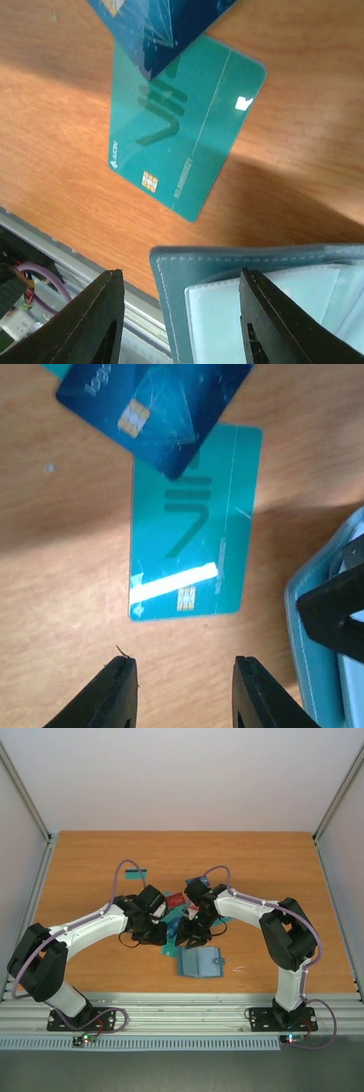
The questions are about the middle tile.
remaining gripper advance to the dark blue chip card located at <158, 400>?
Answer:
Something like 2.8 in.
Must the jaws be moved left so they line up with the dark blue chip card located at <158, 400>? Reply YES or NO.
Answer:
YES
